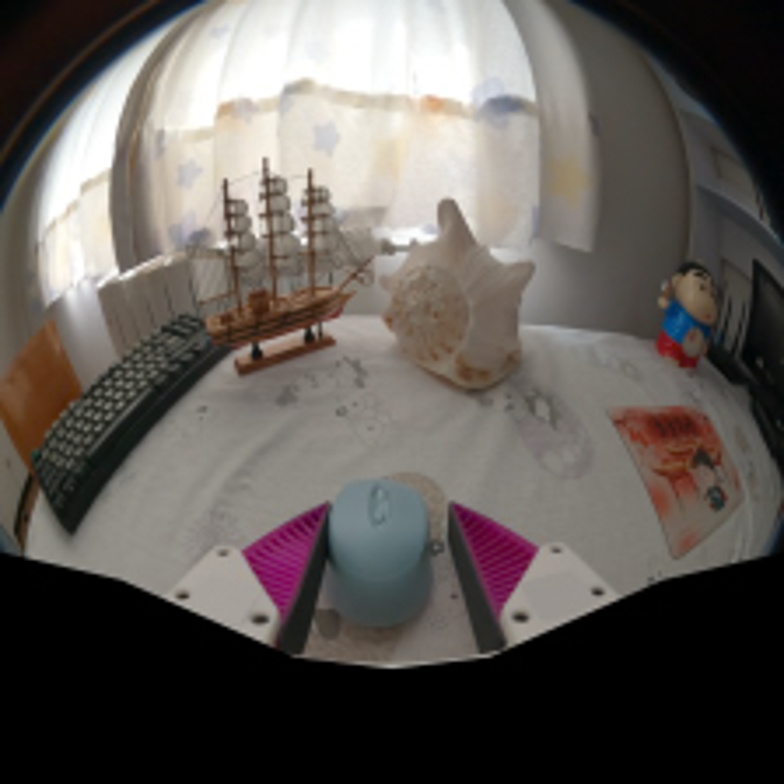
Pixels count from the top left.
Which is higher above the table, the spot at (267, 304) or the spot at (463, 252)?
The spot at (463, 252) is higher.
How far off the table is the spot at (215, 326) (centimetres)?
It's 6.9 cm up.
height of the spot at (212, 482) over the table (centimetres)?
Its height is 0.0 cm.
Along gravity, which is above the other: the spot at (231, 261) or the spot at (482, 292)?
The spot at (231, 261) is higher.
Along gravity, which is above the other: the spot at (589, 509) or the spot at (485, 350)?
It's the spot at (485, 350).
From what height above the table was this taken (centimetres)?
The camera is at 19.0 cm.
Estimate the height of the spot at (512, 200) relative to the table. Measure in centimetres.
It's 19.9 cm up.
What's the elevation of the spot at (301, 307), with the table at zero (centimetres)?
Its height is 6.3 cm.
